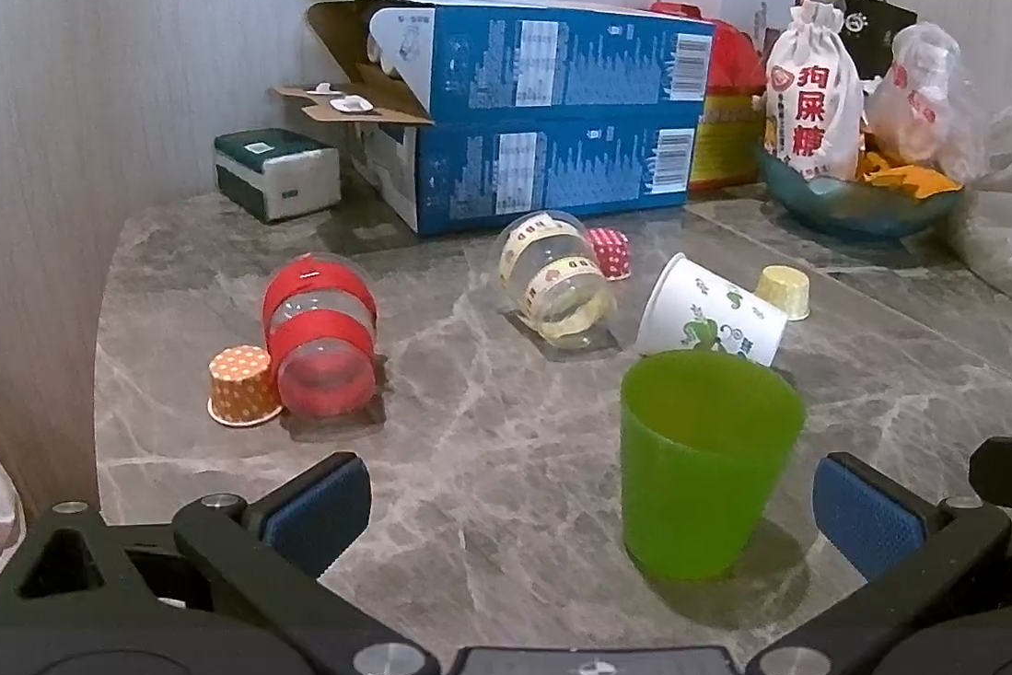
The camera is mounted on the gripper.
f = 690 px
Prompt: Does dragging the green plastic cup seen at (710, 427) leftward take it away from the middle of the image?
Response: No.

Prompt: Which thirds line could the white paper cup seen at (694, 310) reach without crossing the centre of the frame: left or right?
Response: Right.

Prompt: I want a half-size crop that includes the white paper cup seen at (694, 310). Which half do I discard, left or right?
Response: Left.

